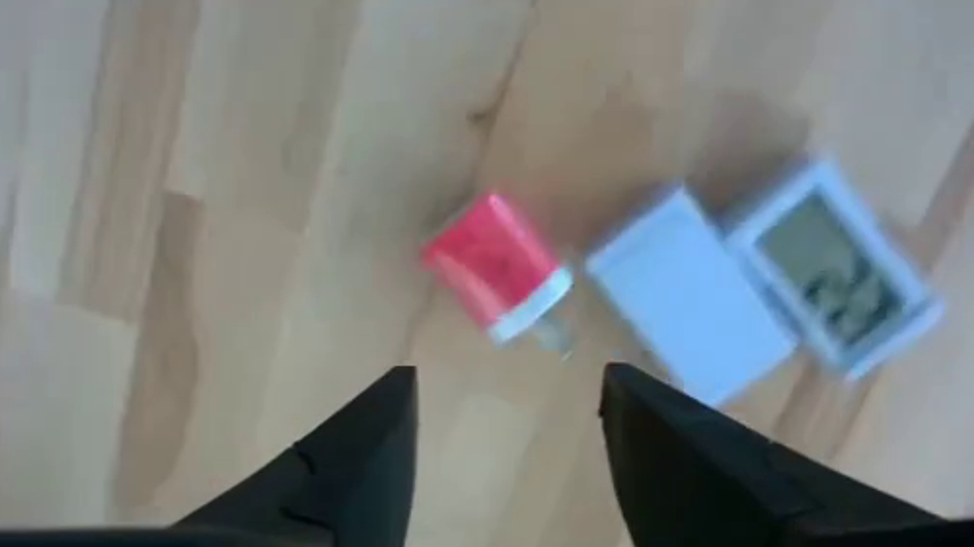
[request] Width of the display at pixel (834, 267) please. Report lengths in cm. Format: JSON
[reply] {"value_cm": 3.5}
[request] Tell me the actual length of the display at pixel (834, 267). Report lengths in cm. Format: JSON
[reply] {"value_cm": 6.4}
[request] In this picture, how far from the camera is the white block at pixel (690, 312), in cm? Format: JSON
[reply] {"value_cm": 18.8}
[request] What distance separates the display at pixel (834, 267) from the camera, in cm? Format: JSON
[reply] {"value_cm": 18.5}
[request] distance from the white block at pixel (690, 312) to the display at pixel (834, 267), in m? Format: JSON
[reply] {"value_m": 0.043}
